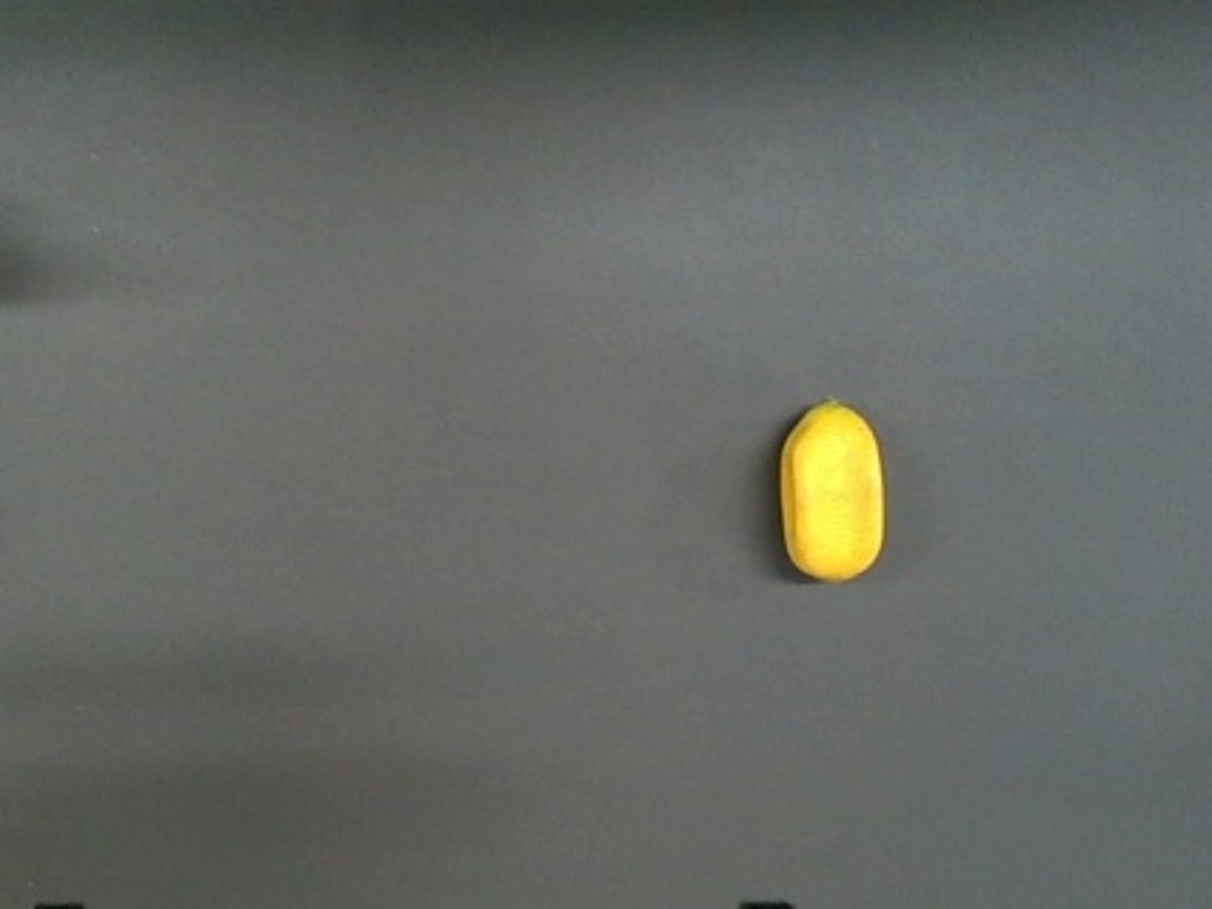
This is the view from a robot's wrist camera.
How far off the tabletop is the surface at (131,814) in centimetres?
0.0

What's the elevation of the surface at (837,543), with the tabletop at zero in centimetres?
5.1

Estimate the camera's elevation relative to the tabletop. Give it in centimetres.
57.1

